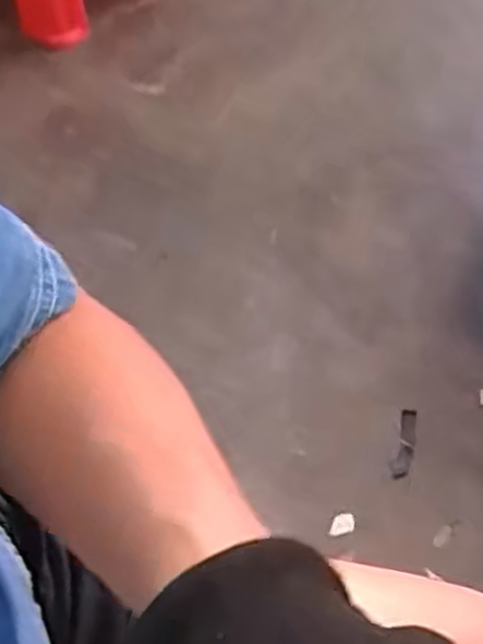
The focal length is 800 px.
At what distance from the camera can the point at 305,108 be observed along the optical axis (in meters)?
1.505

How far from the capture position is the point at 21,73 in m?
1.720

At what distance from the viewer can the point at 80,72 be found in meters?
1.668

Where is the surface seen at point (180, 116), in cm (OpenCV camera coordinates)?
(-10.5, -38.4, 157.1)

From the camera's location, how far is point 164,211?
146.8 cm

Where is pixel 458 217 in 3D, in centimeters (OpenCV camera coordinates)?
(37.2, -17.8, 134.0)

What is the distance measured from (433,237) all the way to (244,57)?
57.9cm

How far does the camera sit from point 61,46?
1668 mm

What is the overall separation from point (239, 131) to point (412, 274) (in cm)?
44.2

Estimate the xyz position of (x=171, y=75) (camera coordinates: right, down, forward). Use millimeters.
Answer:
(-126, -480, 1647)

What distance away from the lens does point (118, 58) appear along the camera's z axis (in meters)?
1.654

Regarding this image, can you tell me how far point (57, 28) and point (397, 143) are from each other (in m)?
0.686

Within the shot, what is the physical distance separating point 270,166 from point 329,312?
31.0 cm

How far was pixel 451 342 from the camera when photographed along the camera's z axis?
4.078 feet

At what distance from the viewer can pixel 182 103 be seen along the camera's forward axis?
160.2cm

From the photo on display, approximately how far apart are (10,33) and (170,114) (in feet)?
1.283

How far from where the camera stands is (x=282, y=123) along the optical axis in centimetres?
150.1
